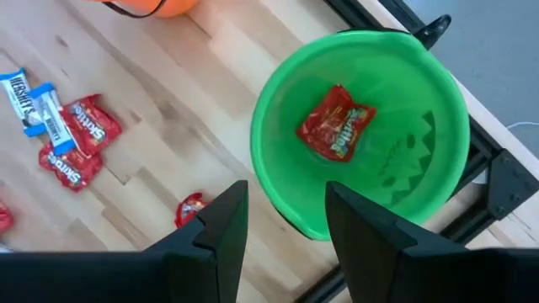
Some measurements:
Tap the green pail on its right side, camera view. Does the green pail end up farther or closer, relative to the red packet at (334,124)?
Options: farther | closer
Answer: closer
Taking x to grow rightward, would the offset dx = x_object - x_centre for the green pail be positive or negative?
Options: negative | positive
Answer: positive
